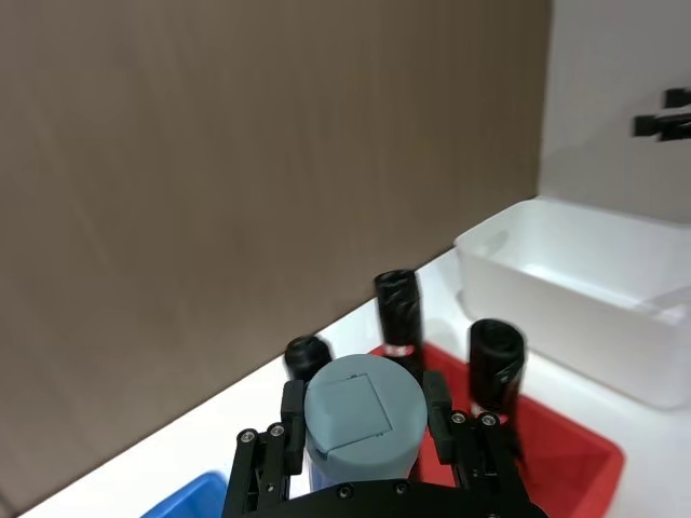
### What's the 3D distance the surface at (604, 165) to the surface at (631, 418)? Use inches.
Approximately 21.5 inches

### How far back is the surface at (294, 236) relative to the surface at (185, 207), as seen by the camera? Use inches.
Approximately 4.0 inches

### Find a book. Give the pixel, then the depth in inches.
I can't spot any book.

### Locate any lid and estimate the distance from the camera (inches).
(364, 424), 6.6 inches

